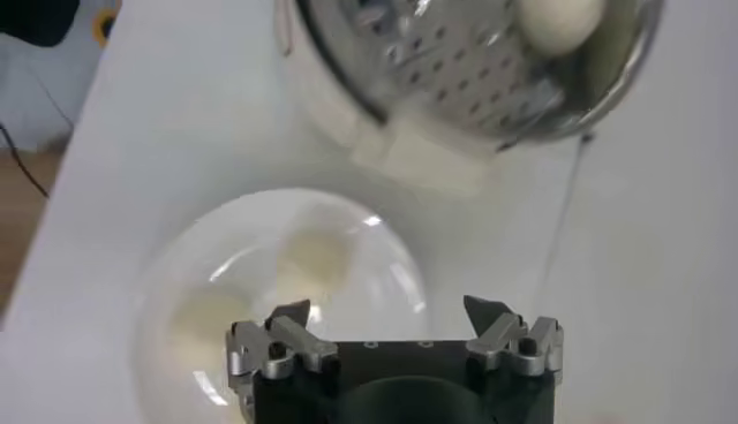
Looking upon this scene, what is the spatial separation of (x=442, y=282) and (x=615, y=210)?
0.333 m

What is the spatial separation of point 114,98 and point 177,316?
0.729 ft

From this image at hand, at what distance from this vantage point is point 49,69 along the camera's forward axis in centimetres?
76.7

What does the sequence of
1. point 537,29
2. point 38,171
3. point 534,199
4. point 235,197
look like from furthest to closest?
point 38,171, point 534,199, point 235,197, point 537,29

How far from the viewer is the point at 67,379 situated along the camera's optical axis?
0.357 m

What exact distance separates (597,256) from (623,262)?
0.059 m

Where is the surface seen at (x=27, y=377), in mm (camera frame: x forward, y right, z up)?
(346, -317, -145)

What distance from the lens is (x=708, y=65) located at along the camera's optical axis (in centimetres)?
66.0

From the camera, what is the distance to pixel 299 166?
1.405ft

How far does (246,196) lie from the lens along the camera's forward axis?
39.4 cm

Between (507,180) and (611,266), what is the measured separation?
25.0 centimetres

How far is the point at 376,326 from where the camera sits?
1.522 ft

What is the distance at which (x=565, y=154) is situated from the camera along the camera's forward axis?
0.573 metres

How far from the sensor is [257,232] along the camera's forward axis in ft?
1.339

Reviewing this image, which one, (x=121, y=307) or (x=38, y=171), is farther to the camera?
(x=38, y=171)

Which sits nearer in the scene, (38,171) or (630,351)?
(630,351)

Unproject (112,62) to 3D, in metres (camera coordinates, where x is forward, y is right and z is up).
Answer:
(0.361, -0.249, 0.150)

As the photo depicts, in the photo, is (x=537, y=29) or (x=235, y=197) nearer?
(x=537, y=29)

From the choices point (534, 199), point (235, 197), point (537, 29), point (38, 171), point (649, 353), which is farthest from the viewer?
point (38, 171)

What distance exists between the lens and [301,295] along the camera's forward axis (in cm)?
43.2

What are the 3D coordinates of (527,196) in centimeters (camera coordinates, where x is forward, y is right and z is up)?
(55.0, 22.6, 3.3)

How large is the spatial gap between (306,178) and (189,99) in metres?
0.142

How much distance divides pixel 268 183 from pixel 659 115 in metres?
0.649
